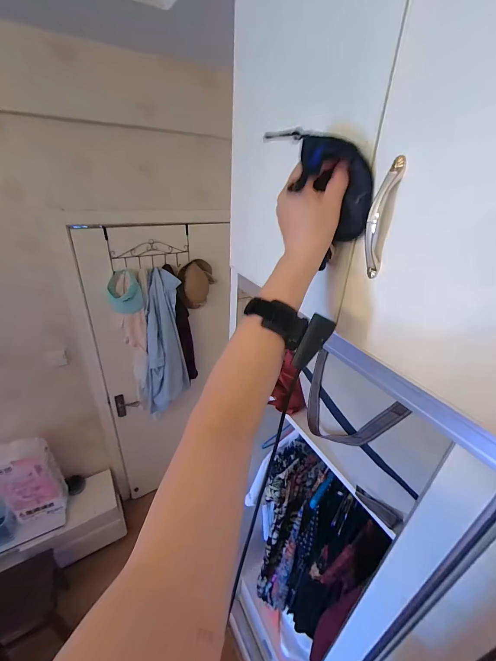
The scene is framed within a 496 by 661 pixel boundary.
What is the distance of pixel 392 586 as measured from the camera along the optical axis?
0.517m

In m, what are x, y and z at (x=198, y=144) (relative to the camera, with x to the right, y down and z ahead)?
(-0.263, -0.980, 1.513)

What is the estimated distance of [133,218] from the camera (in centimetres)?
138.9

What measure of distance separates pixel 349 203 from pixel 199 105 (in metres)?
1.531

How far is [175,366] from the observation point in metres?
1.586

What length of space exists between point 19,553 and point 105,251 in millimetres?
1759

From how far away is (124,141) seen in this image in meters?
1.314

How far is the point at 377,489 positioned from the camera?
60.3cm

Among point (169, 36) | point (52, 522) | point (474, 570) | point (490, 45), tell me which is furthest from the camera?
point (52, 522)

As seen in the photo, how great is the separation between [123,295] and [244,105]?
1.045 meters

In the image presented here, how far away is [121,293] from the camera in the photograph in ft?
4.545

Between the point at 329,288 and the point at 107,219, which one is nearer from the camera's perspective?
the point at 329,288

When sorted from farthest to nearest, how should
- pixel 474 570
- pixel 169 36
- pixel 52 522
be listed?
pixel 52 522 > pixel 169 36 > pixel 474 570

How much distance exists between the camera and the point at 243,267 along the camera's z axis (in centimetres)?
71.6

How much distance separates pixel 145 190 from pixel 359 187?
1.341 meters

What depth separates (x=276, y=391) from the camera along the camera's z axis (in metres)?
0.835

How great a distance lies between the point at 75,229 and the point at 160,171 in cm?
50.1

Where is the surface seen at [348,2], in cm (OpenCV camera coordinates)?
(18.9, -61.8, 54.2)

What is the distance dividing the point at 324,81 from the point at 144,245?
1.052 meters

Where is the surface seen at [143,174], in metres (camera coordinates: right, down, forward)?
(-0.505, -0.752, 1.383)

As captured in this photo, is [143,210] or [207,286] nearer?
[143,210]

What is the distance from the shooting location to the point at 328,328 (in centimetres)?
34.2

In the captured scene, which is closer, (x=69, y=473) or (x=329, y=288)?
(x=329, y=288)
